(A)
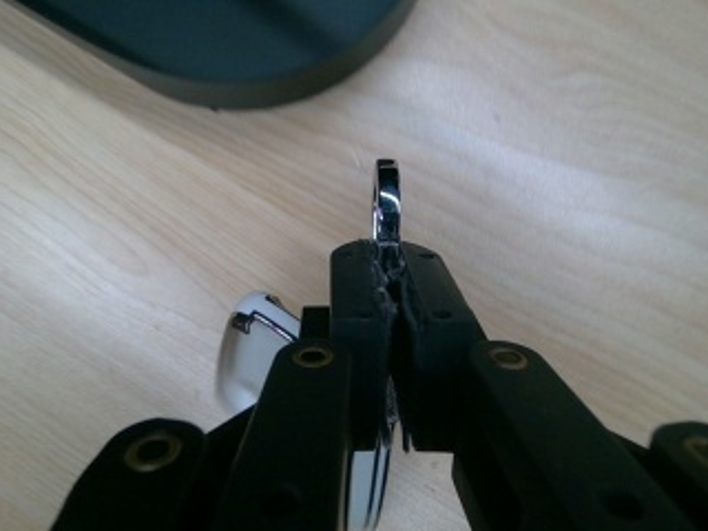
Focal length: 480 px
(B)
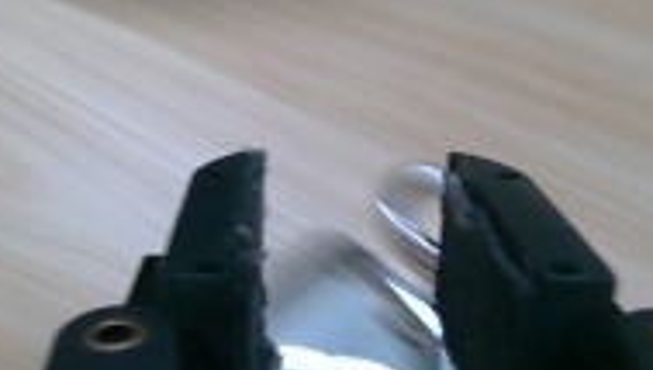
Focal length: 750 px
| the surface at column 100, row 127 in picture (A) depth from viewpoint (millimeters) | 183 |
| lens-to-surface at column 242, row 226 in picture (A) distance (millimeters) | 185 |
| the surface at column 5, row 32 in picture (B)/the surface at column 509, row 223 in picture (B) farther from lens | surface at column 5, row 32 in picture (B) |
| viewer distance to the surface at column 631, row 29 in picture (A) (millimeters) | 191 |
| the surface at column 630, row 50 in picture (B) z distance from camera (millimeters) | 198 |
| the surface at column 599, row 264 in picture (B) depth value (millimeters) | 76 |
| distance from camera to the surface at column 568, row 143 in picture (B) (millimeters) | 177 |
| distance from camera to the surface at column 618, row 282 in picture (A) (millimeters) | 190 |
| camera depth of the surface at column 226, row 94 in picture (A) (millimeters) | 166 |
